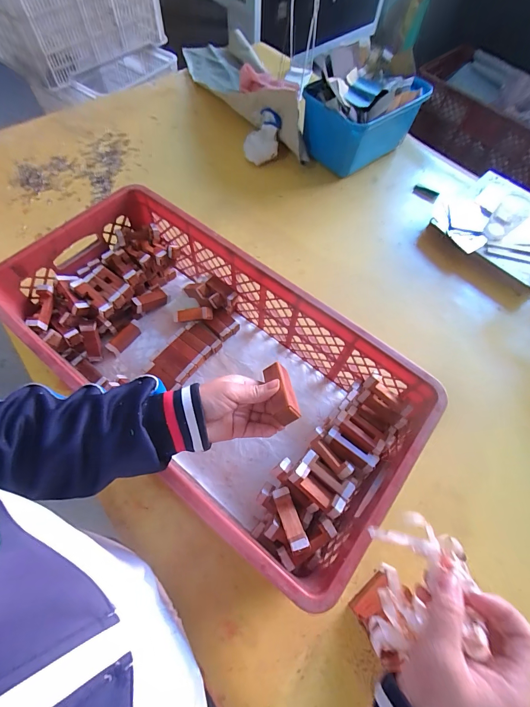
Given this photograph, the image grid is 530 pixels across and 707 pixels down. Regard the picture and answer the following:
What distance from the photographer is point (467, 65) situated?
3.987ft

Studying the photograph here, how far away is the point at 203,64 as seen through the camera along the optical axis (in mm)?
1082

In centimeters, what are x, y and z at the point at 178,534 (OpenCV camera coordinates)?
(-13.6, 28.4, 50.0)

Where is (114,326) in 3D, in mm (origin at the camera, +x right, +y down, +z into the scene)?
(-295, -53, 622)

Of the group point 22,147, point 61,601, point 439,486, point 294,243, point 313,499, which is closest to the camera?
point 61,601

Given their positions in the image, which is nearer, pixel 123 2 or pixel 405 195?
pixel 405 195

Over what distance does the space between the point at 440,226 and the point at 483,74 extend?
0.97 m

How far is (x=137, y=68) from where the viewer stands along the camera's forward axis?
1.35 metres

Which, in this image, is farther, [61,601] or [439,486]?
[439,486]

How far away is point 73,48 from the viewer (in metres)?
1.04

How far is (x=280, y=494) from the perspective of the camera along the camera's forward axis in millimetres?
433

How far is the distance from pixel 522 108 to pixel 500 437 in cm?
117.9

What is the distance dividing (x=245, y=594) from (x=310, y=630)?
0.10m

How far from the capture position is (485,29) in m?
1.16

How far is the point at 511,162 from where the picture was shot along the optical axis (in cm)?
115.4

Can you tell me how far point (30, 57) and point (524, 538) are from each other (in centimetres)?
188.5

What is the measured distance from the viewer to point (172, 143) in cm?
94.2

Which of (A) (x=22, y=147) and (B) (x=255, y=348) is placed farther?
(A) (x=22, y=147)

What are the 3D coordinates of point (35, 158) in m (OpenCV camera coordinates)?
(-0.610, -0.518, 0.844)

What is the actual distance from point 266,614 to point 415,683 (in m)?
0.33

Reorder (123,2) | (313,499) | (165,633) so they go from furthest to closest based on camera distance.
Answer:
1. (123,2)
2. (313,499)
3. (165,633)

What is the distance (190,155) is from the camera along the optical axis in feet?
3.06

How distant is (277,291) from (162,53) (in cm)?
138.4
